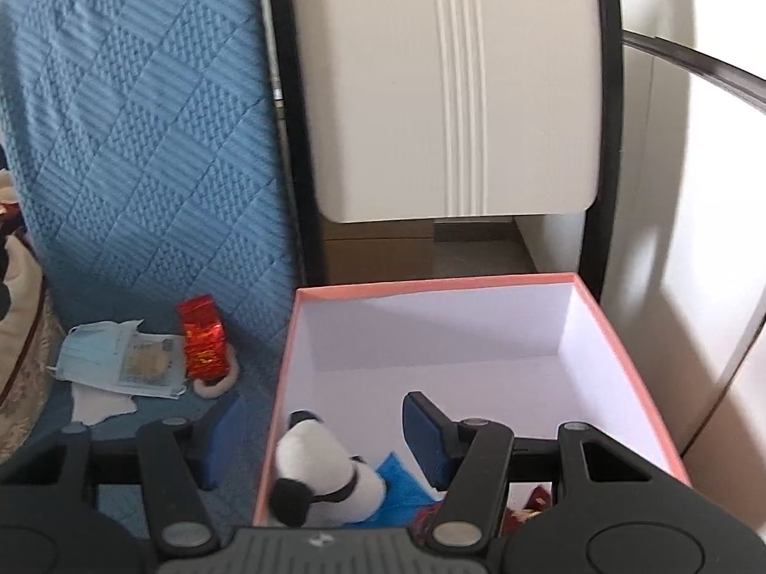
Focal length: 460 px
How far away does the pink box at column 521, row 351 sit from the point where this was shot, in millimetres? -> 506 millimetres
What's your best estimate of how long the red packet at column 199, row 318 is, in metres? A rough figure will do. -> 0.10 metres
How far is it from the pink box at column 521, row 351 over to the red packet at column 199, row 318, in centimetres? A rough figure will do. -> 39 centimetres
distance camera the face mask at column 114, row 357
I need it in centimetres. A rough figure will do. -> 54 centimetres
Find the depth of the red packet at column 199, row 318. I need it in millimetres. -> 550 millimetres
